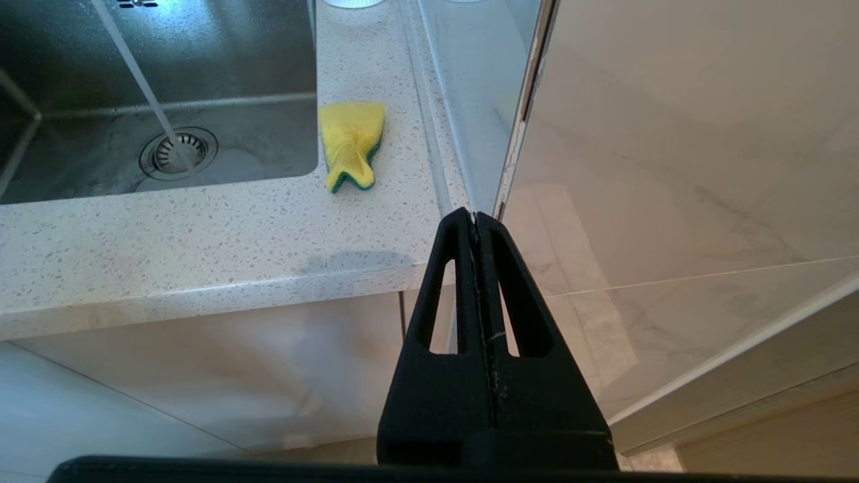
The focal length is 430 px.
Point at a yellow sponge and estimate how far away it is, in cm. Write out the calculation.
Position in the image: (350, 119)
Endpoints: (323, 149), (379, 143)
Size in pixels = √((379 - 323)² + (149 - 143)²) = 56 px
Actual size ≈ 4.8 cm
Depth = focal length · actual size / size in pixels = 430 · 4.8 / 56 = 36.9 cm
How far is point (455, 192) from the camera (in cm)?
32.1
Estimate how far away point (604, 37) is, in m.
0.17
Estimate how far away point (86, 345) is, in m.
0.37
